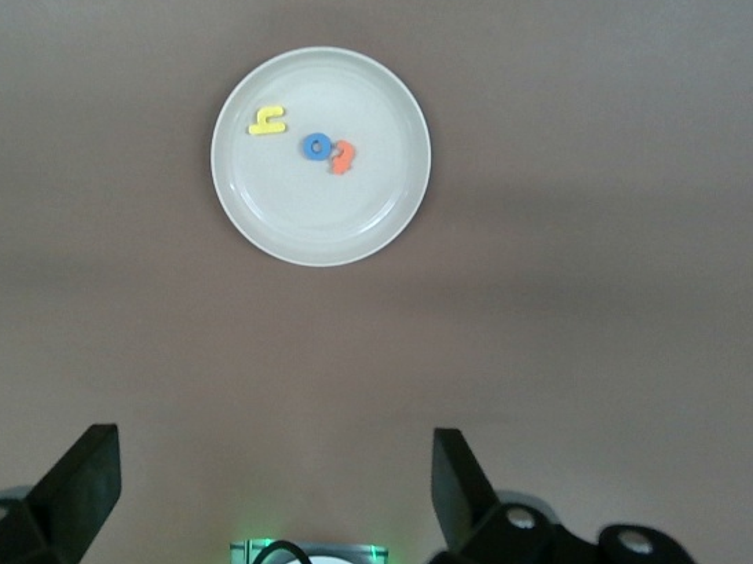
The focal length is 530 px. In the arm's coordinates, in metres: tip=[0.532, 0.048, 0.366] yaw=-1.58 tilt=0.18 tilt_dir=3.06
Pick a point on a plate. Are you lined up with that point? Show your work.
Plate: pixel (310, 215)
Spot straight below the gripper: (305, 197)
Error right in the image ≈ 0.004 m
Error up in the image ≈ -0.017 m
Image right, in the arm's axes = (cos(yaw), sin(yaw)) = (cos(-1.58), sin(-1.58)) = (-0.009, -1.000)
Image up, in the arm's axes = (-sin(yaw), cos(yaw)) = (1.000, -0.009)
Move = error right × image right + error up × image up = 0.004 × (-0.009, -1.000) + (-0.017) × (1.000, -0.009) = (-0.017, -0.004) m
Target = tip + move = (0.532, 0.048) + (-0.017, -0.004) = (0.515, 0.044) m
Distance to move = √((-0.017)² + (-0.004)²) = 0.017 m
Lined up (within 0.02 m)? 0.017 < 0.02, so yes
